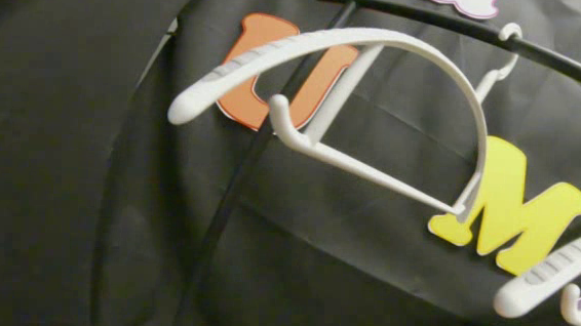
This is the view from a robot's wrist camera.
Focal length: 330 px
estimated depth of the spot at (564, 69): 176 mm
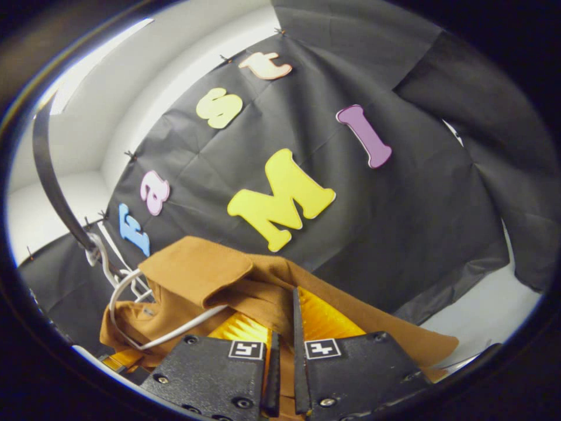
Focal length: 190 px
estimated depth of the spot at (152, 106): 879 mm
